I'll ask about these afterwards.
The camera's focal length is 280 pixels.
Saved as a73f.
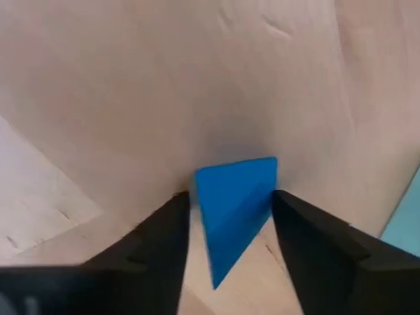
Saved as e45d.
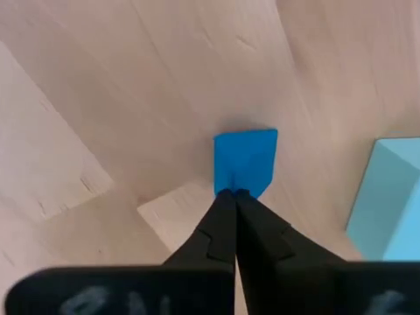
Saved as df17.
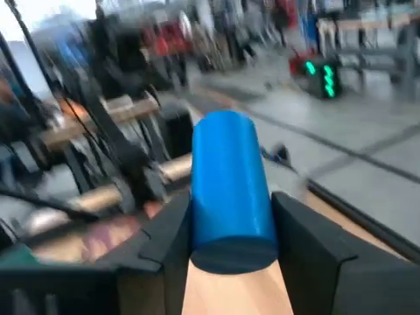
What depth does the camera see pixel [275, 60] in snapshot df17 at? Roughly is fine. 6.17 m
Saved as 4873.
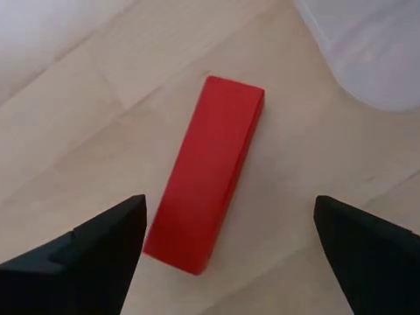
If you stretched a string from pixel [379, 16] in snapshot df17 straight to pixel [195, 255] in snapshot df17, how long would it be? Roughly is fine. 3.70 m
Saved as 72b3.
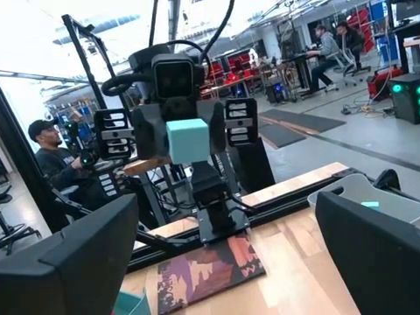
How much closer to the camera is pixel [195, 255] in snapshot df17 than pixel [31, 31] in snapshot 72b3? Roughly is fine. 3.81 m
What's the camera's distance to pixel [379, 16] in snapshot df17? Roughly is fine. 2.95 m
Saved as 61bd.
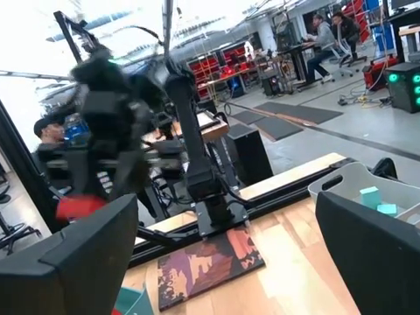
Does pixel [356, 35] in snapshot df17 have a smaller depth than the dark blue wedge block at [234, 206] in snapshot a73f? no
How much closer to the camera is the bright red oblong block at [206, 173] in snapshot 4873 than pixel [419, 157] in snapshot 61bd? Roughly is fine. 2.14 m
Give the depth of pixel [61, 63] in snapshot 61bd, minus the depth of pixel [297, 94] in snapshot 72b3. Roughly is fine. -1.52 m
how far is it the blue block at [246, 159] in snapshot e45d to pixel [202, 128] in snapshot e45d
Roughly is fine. 0.02 m
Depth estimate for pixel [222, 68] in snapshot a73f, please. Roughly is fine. 0.08 m
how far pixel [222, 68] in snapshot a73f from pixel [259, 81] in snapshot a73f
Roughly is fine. 0.01 m
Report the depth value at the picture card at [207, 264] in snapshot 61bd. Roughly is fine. 0.59 m
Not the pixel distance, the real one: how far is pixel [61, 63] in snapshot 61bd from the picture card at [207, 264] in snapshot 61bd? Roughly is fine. 4.57 m
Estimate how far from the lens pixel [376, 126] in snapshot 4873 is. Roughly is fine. 0.12 m
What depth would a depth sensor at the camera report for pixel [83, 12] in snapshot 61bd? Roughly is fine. 4.20 m
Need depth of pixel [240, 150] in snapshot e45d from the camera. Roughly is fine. 0.12 m
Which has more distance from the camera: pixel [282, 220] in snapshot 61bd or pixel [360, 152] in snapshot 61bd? pixel [360, 152] in snapshot 61bd
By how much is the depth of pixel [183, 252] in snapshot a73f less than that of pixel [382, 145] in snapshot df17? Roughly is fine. 2.26 m
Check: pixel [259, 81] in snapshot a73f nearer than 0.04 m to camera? no
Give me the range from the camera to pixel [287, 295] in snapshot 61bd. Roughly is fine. 0.46 m
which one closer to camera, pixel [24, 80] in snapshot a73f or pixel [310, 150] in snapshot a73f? pixel [24, 80] in snapshot a73f
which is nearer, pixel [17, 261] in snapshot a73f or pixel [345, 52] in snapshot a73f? pixel [345, 52] in snapshot a73f
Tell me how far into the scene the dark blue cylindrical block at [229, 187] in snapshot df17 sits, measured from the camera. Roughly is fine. 0.09 m
